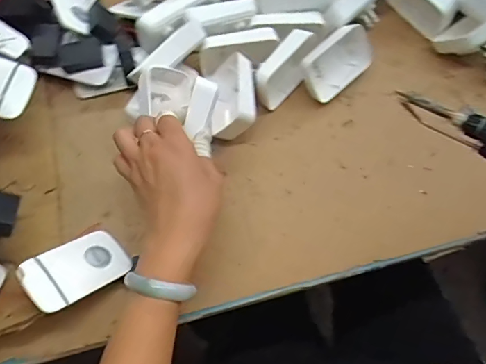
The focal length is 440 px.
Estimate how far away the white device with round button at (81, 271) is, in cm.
42.0
